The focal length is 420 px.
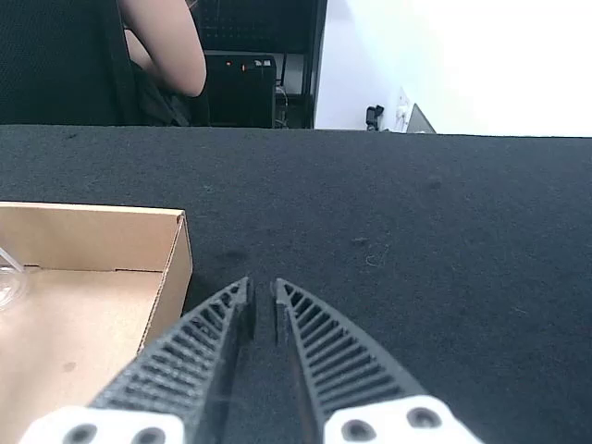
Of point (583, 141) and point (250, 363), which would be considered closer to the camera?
point (250, 363)

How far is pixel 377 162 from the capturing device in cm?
36.3

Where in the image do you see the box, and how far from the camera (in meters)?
[102, 250], 0.259 meters

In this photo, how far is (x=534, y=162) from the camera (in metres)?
0.36

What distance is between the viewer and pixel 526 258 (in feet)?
0.93

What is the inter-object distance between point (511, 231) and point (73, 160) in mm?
354

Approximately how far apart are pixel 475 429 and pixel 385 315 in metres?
0.07

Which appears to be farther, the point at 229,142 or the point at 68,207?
the point at 229,142

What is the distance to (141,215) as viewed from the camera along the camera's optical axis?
9.56 inches

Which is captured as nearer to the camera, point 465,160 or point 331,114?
point 465,160

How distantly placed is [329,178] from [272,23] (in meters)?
1.08

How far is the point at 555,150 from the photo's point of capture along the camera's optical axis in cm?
37.8

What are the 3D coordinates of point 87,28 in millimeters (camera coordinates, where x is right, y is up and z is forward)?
(-290, 269, 601)

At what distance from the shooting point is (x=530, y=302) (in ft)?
0.85

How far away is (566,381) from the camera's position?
222 millimetres

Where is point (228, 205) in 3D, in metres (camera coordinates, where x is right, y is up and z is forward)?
(-0.048, 0.008, 0.318)

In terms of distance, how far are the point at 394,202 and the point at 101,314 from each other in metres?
0.22

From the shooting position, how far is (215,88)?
45.78 inches
